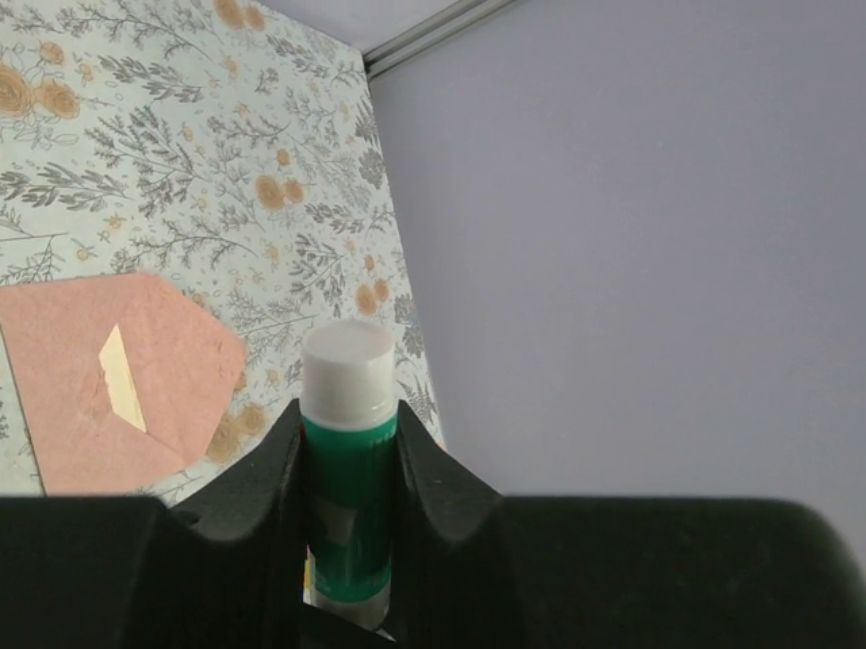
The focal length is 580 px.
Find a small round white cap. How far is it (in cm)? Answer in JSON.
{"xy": [349, 345], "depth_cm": 10.7}
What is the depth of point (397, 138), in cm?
87.9
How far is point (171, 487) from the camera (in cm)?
46.4
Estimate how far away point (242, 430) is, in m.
0.53
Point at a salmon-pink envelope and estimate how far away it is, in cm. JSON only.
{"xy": [126, 361], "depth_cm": 45.3}
